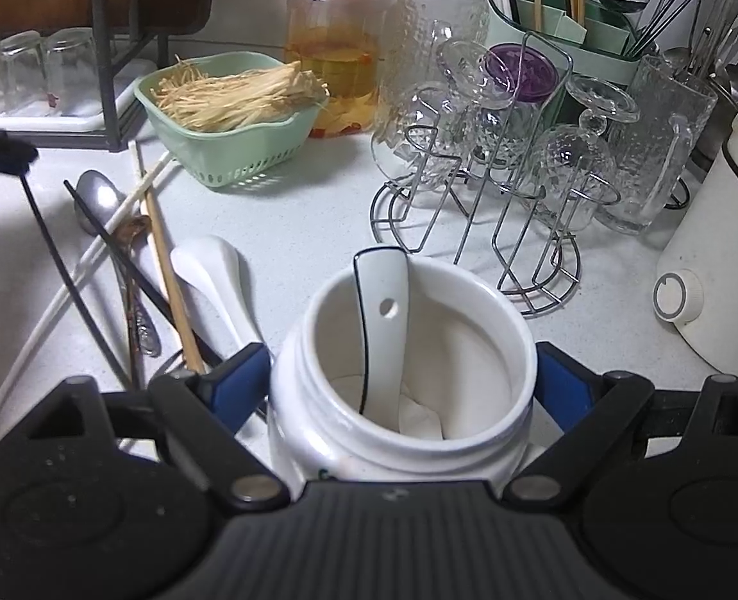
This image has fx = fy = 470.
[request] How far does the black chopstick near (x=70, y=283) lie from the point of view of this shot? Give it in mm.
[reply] It's 270 mm away.
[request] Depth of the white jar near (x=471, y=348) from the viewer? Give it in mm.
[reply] 144 mm, roughly.
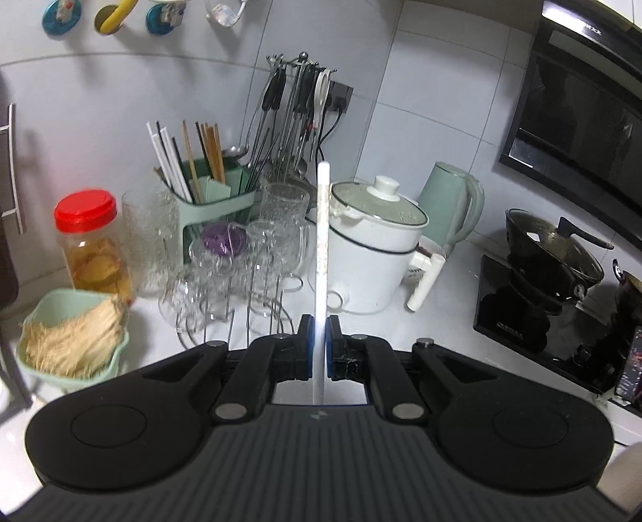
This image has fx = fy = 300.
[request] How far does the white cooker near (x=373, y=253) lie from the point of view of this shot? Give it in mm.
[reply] It's 439 mm away.
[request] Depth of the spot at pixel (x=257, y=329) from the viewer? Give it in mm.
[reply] 423 mm, roughly.
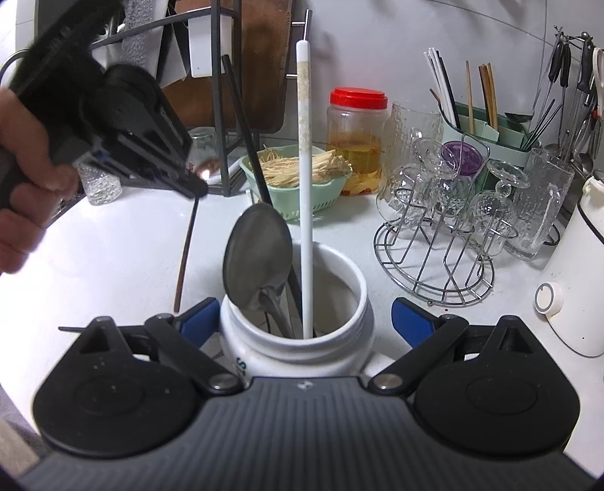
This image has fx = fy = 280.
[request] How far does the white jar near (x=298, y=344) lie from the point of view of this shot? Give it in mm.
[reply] It's 106 mm away.
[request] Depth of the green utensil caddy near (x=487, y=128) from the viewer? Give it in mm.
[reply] 353 mm, roughly.
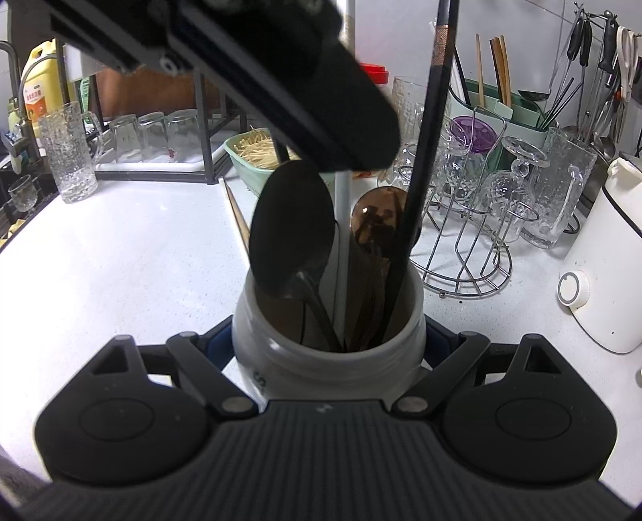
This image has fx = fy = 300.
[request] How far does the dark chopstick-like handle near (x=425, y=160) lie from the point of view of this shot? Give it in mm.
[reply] It's 84 mm away.
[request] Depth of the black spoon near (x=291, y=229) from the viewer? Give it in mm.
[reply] 84 mm, roughly.
